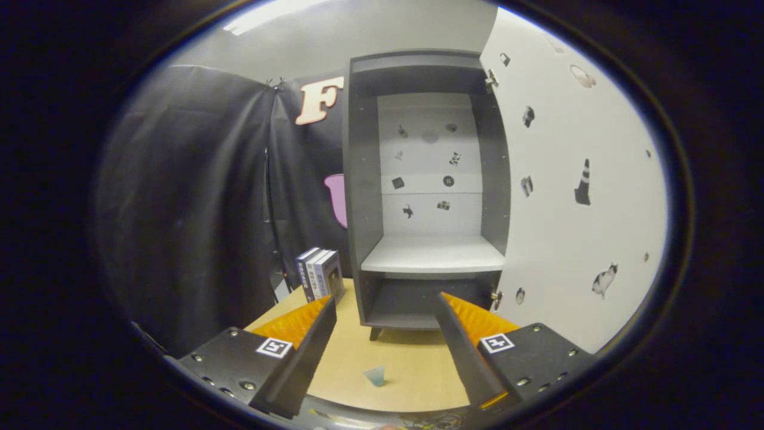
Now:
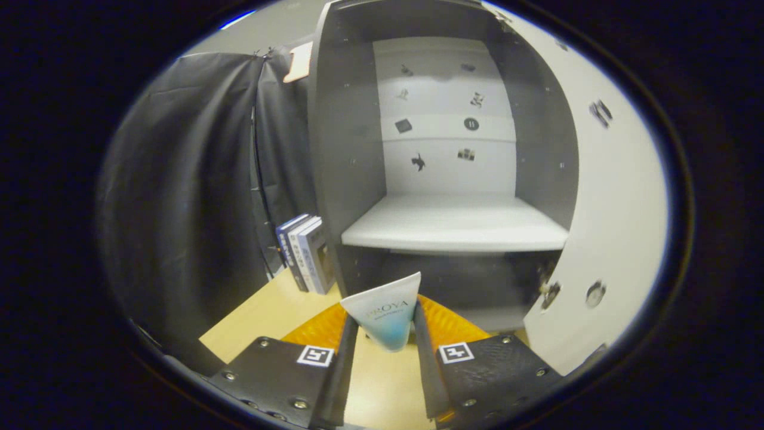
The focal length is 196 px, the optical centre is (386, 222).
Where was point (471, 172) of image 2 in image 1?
[447, 218]
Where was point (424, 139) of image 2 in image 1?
[412, 194]
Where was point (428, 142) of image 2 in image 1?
[415, 196]
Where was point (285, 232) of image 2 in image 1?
[303, 261]
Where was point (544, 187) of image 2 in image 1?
[497, 229]
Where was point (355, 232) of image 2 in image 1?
[369, 262]
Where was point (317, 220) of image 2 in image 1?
[327, 252]
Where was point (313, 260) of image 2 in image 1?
[325, 283]
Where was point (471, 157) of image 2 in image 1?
[447, 207]
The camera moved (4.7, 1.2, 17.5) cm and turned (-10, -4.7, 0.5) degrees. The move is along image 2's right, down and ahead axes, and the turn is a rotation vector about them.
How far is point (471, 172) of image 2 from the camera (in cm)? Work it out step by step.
Same point in image 1: (447, 218)
Lens distortion: too large to triangulate
Depth ≈ 44.7 cm
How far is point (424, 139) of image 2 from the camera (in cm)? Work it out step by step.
Same point in image 1: (412, 194)
Lens distortion: too large to triangulate
Depth ≈ 44.8 cm
